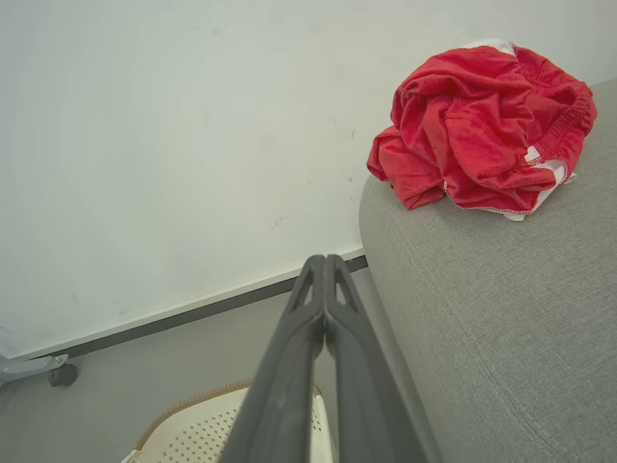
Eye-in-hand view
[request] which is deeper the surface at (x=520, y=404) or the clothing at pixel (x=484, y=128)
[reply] The clothing at pixel (x=484, y=128), by depth.
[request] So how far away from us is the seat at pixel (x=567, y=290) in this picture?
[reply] Looks like 0.209 meters.
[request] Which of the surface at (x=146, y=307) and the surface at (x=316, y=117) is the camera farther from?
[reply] I think the surface at (x=146, y=307).
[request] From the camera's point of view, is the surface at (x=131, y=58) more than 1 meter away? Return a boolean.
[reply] false
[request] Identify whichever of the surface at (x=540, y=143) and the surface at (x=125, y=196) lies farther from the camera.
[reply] The surface at (x=125, y=196) is farther.
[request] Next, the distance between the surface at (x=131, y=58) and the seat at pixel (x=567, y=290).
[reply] About 0.723 meters.
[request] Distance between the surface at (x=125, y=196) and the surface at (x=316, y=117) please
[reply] Straight line: 0.445 meters.
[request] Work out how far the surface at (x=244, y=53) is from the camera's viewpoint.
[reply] The camera is 0.589 meters from the surface at (x=244, y=53).
